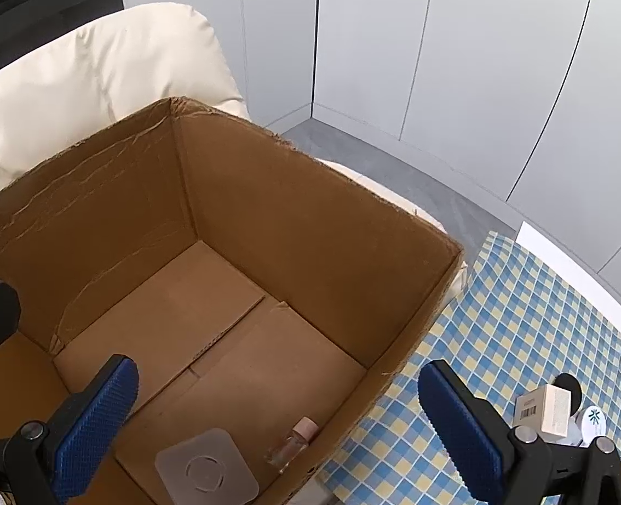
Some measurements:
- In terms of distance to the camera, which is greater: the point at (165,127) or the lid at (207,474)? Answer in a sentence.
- Ranking the point at (165,127) and the lid at (207,474) by depth, the farther comes out as the point at (165,127).
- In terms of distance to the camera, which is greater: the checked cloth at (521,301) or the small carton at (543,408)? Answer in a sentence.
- Ranking the checked cloth at (521,301) and the small carton at (543,408) by depth, the farther comes out as the checked cloth.
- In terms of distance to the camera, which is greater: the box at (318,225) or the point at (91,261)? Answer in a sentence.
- Ranking the box at (318,225) and the point at (91,261) by depth, the farther comes out as the point at (91,261).
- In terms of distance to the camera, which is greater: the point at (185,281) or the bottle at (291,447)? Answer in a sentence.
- Ranking the point at (185,281) and the bottle at (291,447) by depth, the farther comes out as the point at (185,281).
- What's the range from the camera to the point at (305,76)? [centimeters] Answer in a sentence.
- Looking through the camera, the point at (305,76) is about 126.5 cm away.
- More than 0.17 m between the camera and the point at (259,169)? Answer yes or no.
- yes
